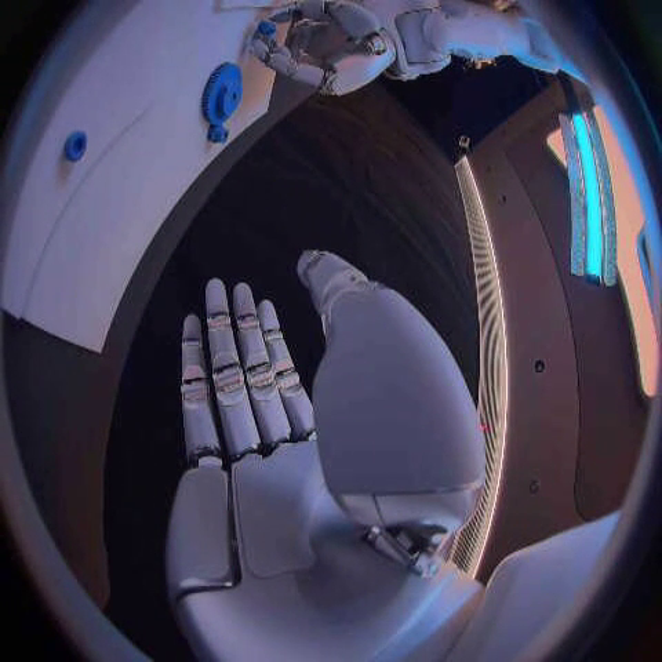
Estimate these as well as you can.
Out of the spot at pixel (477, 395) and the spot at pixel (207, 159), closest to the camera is the spot at pixel (207, 159).
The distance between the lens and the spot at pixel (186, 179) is 15.5 cm.
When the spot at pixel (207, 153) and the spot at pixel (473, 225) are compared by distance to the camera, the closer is the spot at pixel (207, 153).
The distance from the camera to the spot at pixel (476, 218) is 173.8 cm.
